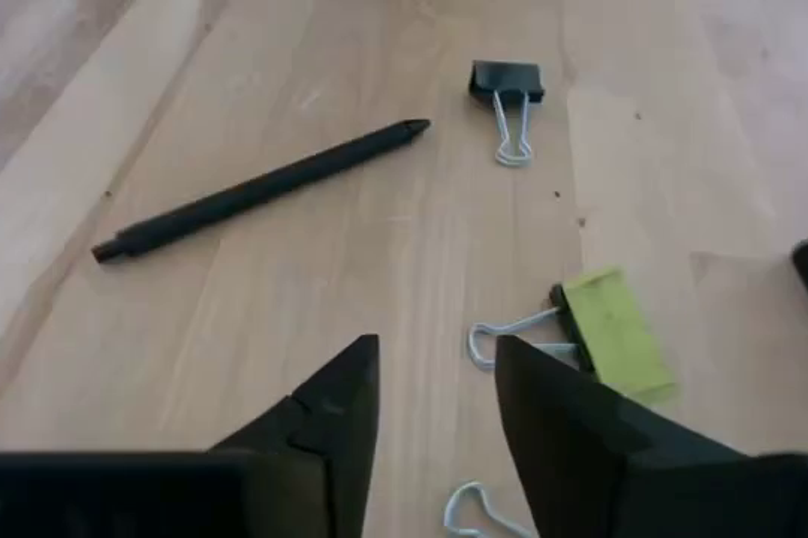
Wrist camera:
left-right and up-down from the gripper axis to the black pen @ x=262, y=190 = 6.1 centimetres to the left, then 1.9 centimetres up
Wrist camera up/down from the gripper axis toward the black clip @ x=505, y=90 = up
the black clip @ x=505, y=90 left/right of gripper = right
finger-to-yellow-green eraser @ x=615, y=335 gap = 7.8 centimetres
